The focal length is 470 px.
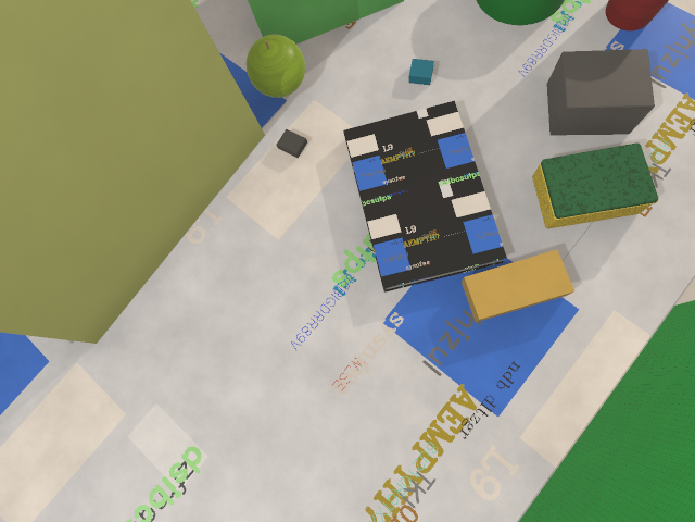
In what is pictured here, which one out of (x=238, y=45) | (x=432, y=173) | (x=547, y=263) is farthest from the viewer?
(x=238, y=45)

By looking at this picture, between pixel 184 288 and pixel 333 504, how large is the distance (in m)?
0.263

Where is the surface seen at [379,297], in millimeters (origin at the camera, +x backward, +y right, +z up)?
(-472, 33, -37)

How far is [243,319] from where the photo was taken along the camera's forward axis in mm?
483

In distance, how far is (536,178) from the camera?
1.542 ft

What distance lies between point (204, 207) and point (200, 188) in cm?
3.1

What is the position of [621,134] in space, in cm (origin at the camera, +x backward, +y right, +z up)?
(-48.4, 28.5, 13.2)

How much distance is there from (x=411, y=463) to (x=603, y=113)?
0.380 metres

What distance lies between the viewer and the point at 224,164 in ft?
1.640

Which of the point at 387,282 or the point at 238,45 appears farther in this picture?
the point at 238,45

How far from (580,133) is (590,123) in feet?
0.064

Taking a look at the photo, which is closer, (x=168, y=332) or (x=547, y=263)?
(x=547, y=263)

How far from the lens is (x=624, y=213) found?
453 millimetres

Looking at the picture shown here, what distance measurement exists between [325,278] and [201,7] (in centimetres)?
39.0

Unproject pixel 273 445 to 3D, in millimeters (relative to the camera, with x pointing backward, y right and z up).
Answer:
(-449, -72, -177)

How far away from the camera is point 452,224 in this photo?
46.2cm

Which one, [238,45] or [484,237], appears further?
[238,45]

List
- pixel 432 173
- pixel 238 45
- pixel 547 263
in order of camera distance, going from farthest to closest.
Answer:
pixel 238 45
pixel 432 173
pixel 547 263

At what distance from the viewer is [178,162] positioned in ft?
1.433

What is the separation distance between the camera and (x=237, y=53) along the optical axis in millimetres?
565

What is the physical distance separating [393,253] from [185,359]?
0.786 ft

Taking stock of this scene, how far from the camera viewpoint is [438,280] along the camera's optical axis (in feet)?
1.542

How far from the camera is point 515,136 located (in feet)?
1.635
